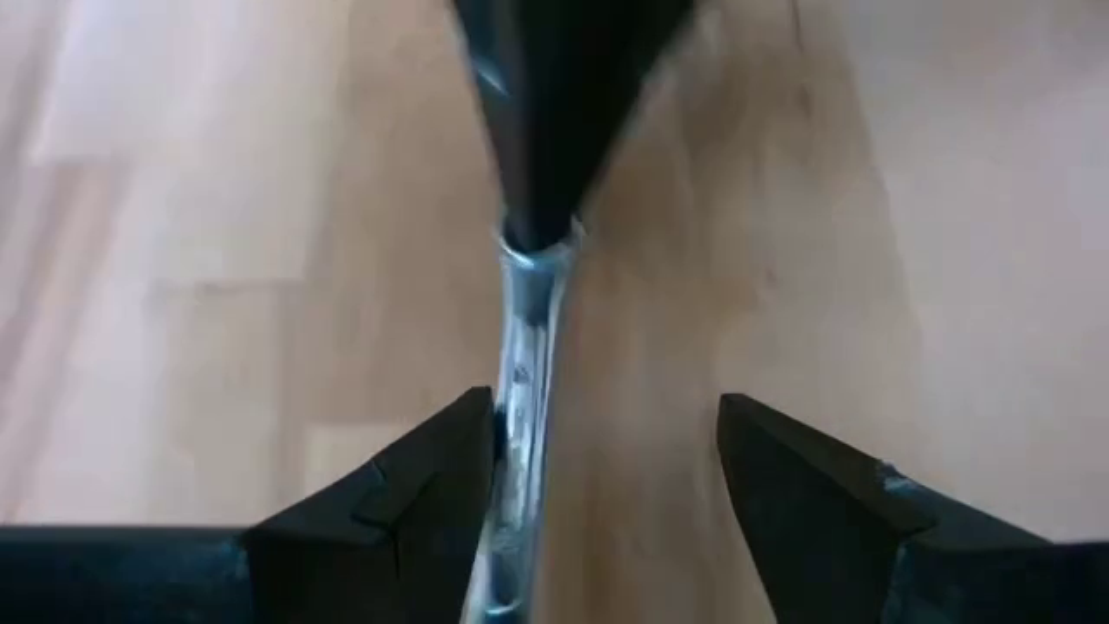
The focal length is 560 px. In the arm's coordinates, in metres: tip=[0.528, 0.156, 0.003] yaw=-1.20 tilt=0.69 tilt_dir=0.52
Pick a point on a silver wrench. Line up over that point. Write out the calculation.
Silver wrench: pixel (517, 408)
Spot straight below the gripper: (611, 409)
Gap right in the image ≈ -0.018 m
Gap up in the image ≈ 0.001 m
Image right, in the arm's axes = (cos(yaw), sin(yaw)) = (cos(-1.20), sin(-1.20)) = (0.362, -0.932)
Image up, in the arm's axes = (-sin(yaw), cos(yaw)) = (0.932, 0.362)
Move = gap right × image right + gap up × image up = -0.018 × (0.362, -0.932) + 0.001 × (0.932, 0.362) = (-0.006, 0.017) m
New position = tip + move = (0.528, 0.156) + (-0.006, 0.017) = (0.522, 0.173) m
Distance to move = √((-0.006)² + 0.017²) = 0.018 m
Lined up already (within 0.02 m)? 0.018 < 0.02, so yes
